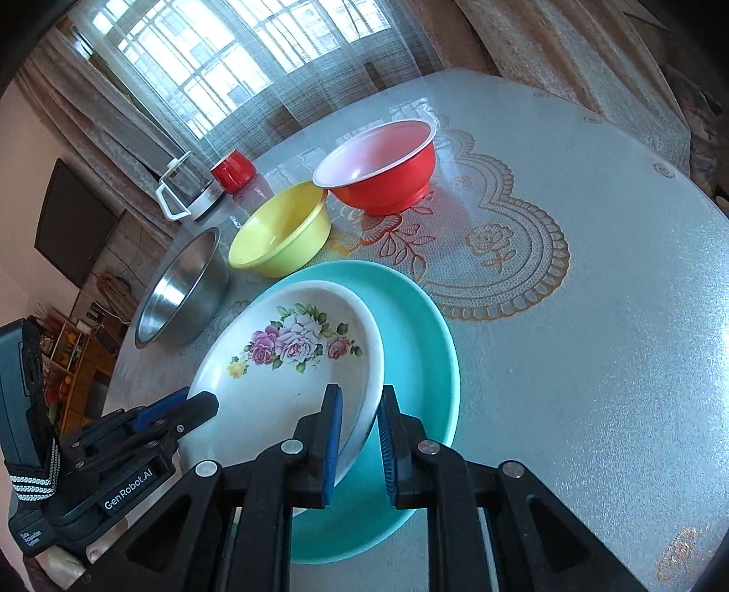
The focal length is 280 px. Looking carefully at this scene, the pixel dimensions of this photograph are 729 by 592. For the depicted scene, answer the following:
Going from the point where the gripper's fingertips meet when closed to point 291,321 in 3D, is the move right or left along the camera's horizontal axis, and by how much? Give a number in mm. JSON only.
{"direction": "left", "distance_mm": 48}

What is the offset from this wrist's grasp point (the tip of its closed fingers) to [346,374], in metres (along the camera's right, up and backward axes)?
(-0.007, 0.005, -0.026)

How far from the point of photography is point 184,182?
557 mm

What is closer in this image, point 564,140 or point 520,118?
point 564,140

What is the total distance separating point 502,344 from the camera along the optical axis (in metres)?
0.132

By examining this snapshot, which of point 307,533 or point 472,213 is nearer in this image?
point 307,533

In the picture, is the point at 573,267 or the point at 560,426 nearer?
the point at 560,426

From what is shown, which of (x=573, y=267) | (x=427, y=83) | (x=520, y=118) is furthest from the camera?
(x=427, y=83)

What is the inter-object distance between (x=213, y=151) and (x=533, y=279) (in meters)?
1.205

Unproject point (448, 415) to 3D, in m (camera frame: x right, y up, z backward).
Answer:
(0.040, -0.043, -0.114)

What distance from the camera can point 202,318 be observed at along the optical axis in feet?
0.892

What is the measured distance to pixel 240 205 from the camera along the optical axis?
49.0cm

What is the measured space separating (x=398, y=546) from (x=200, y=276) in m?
0.270

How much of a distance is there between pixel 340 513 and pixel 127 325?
7.656 feet

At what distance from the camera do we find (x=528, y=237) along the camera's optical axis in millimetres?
156

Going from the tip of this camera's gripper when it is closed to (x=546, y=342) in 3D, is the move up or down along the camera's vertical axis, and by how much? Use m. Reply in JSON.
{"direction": "up", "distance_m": 0.024}

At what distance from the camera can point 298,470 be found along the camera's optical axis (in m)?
0.072

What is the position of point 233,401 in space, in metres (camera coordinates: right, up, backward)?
(-0.090, -0.061, -0.182)

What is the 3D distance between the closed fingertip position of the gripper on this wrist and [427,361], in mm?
38

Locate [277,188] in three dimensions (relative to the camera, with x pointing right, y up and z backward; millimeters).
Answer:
(-138, 223, -431)

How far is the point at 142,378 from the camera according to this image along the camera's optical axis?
0.330 meters

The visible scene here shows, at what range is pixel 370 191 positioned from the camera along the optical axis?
0.647 ft

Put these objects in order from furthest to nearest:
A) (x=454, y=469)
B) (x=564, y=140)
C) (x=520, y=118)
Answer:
(x=520, y=118) → (x=564, y=140) → (x=454, y=469)

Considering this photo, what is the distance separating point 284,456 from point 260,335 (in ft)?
0.460

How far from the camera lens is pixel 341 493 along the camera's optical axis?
123mm

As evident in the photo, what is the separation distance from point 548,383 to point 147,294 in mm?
769

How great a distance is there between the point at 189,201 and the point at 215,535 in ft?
2.524
